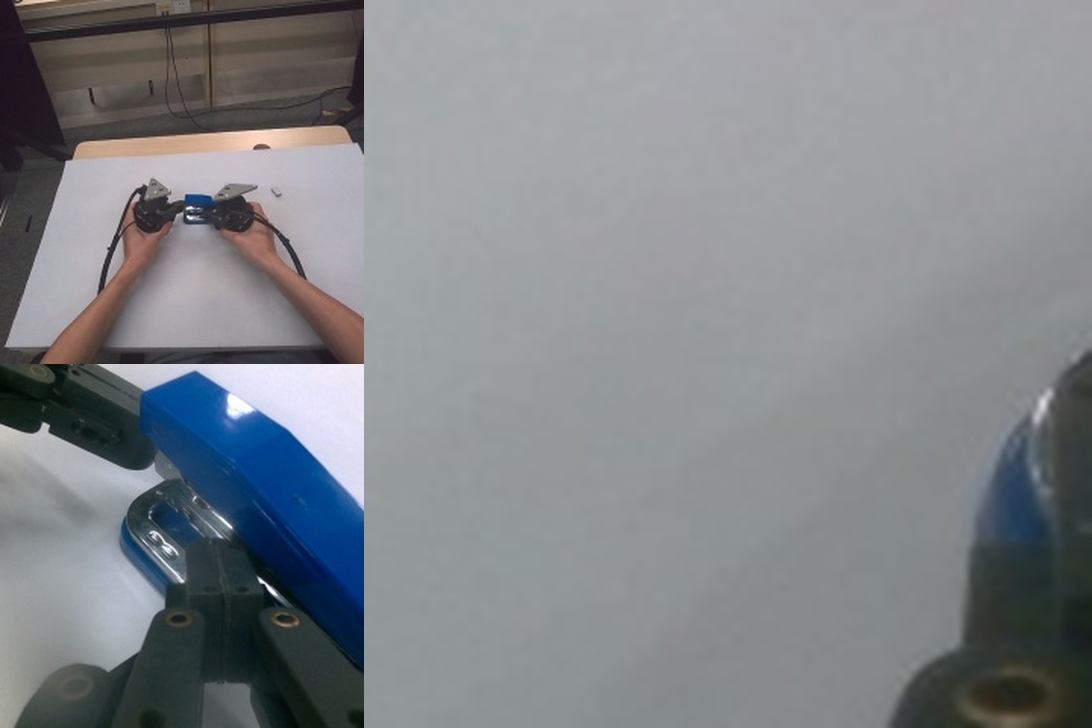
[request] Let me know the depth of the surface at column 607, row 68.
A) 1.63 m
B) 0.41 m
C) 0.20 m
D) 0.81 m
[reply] C)
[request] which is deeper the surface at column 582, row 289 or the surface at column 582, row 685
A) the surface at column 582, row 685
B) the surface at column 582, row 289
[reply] B)
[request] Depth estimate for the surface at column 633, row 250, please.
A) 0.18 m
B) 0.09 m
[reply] A)
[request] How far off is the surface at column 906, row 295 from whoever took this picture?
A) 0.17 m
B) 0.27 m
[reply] A)
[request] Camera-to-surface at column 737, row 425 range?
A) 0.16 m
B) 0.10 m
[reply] A)
